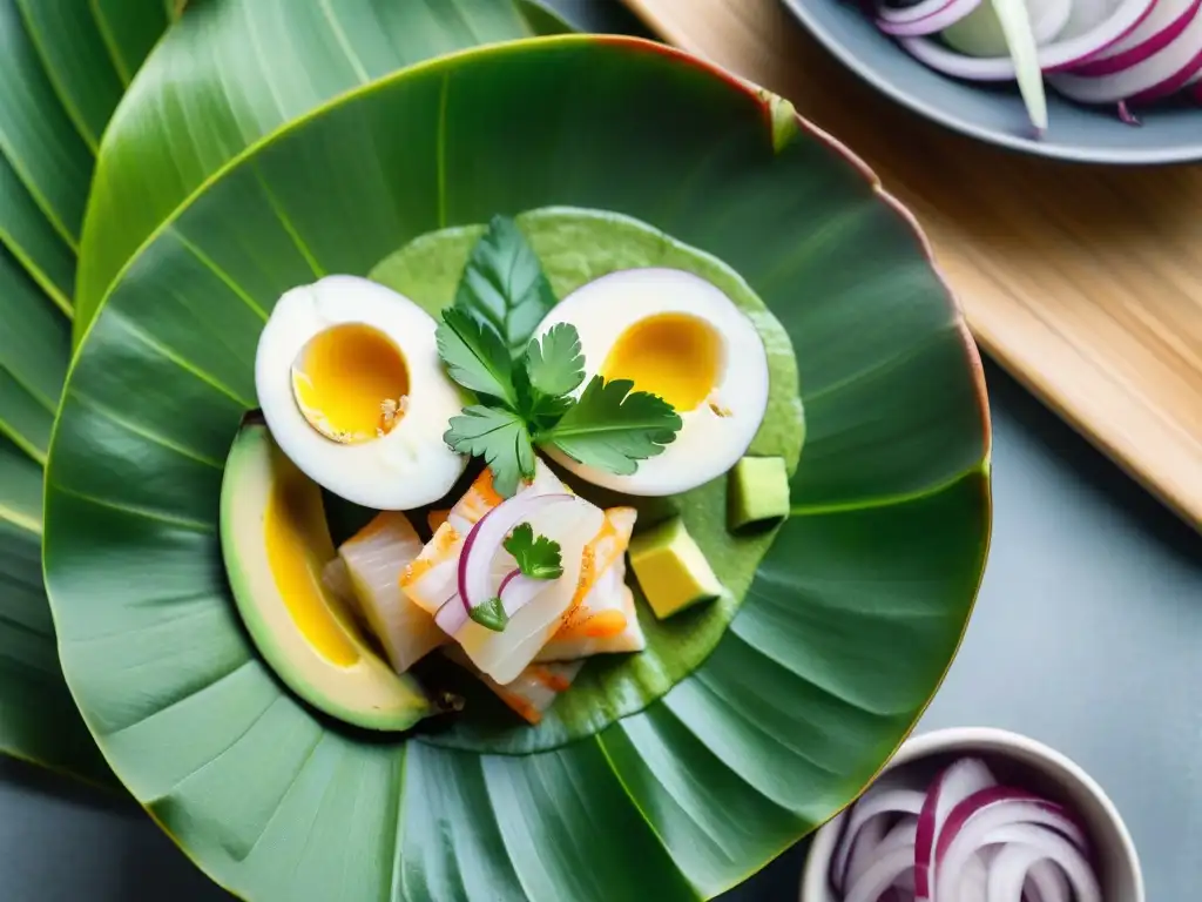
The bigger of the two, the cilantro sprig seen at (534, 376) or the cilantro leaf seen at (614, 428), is the cilantro sprig.
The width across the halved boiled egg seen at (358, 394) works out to 4.2 centimeters.
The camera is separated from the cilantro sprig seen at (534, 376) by 37.8 centimeters.
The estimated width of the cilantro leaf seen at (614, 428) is 2.2 centimeters.
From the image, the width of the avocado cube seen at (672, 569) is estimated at 1.7 centimeters.
